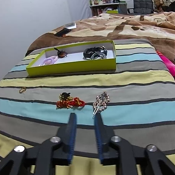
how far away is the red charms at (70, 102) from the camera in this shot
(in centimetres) It's roughly 22.8 centimetres from the lens.
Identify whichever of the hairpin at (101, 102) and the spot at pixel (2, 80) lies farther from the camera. Looks like the spot at pixel (2, 80).
